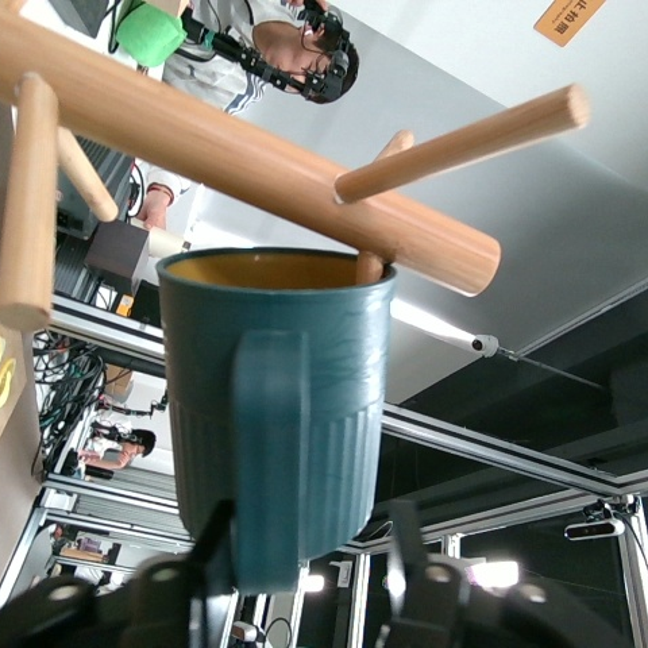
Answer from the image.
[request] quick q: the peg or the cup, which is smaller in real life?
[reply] The peg
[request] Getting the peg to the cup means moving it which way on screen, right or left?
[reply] Left
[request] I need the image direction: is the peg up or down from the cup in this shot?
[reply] Up
